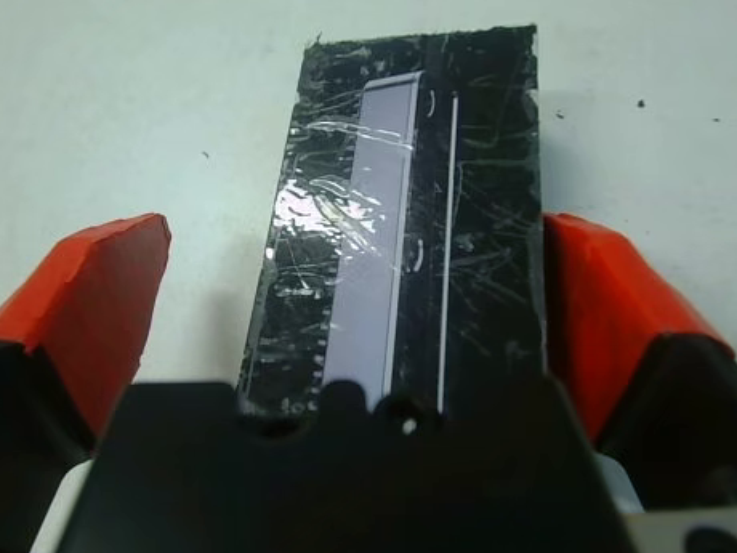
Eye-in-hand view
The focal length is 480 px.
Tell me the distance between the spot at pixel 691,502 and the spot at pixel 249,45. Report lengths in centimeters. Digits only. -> 18.3
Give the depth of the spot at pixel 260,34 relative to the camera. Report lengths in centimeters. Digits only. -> 17.8
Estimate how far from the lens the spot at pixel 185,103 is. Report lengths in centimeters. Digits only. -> 17.1
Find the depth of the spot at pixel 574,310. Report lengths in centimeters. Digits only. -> 9.9
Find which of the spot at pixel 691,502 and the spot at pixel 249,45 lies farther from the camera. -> spot at pixel 249,45
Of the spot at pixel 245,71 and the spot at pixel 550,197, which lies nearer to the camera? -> spot at pixel 550,197
